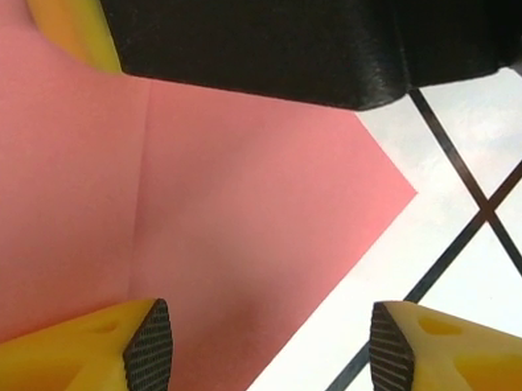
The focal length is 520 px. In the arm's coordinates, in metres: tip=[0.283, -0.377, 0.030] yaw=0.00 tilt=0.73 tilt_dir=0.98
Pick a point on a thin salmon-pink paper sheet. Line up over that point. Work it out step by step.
Thin salmon-pink paper sheet: at (29, 189)
Going straight down, the gripper lands at: (225, 303)
Gap right in the picture ≈ -0.040 m
Gap up in the picture ≈ 0.024 m
Picture right, in the arm's axes = (cos(yaw), sin(yaw)) = (cos(0.00), sin(0.00)) = (1.000, 0.000)
Picture up, in the arm's axes = (-sin(yaw), cos(yaw)) = (0.000, 1.000)
Move = gap right × picture right + gap up × picture up = -0.040 × (1.000, 0.000) + 0.024 × (0.000, 1.000) = (-0.040, 0.024) m
Goal = tip + move = (0.283, -0.377) + (-0.040, 0.024) = (0.243, -0.353) m
Length of the move = √((-0.040)² + 0.024²) = 0.047 m
Lined up before the move (within 0.02 m)? 0.047 ≥ 0.02, so no
